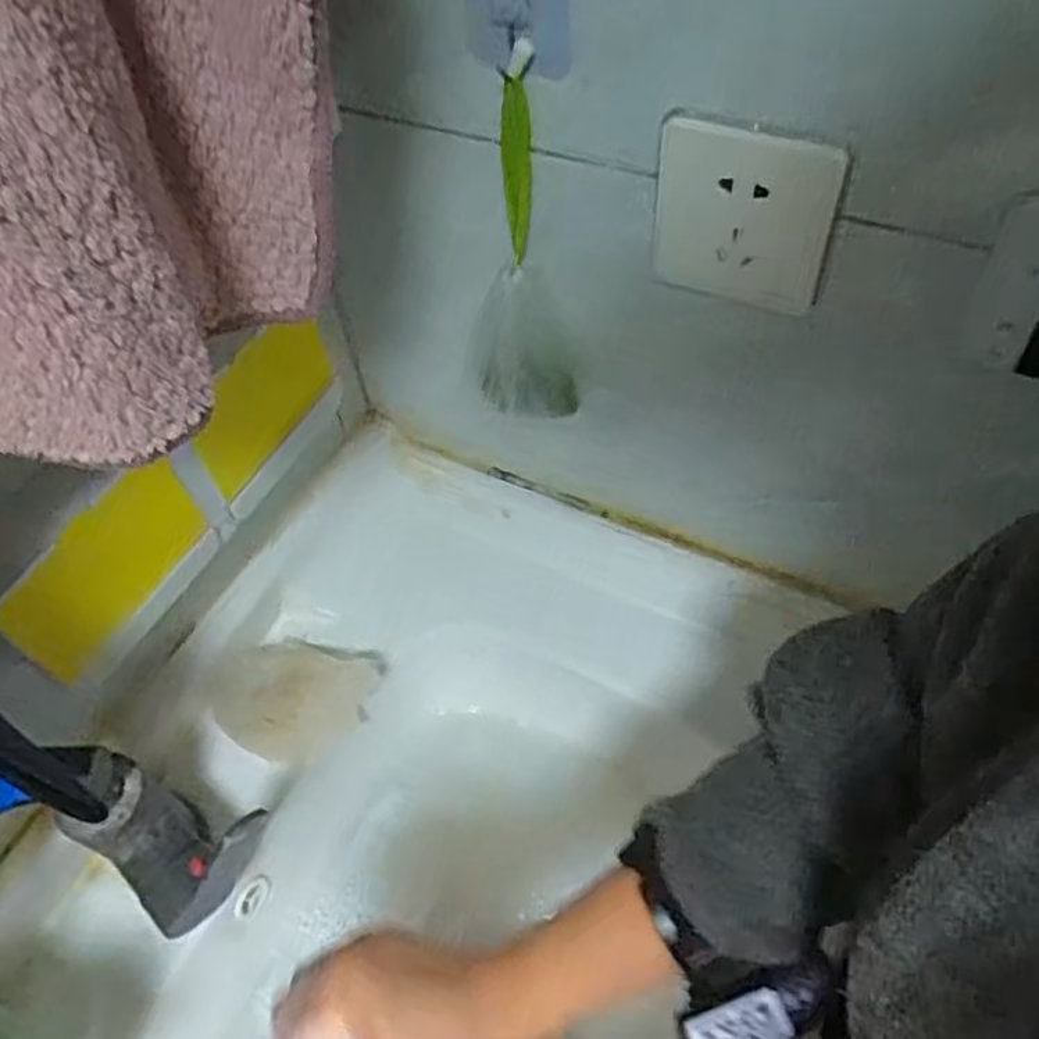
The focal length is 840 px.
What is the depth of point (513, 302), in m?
0.461
